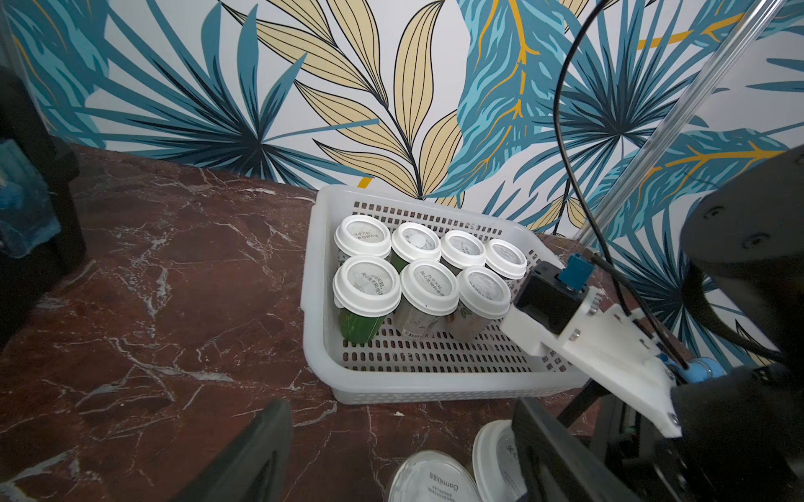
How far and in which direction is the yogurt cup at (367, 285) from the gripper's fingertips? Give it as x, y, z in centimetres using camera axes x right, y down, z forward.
(-3.6, -1.5, 20.2)
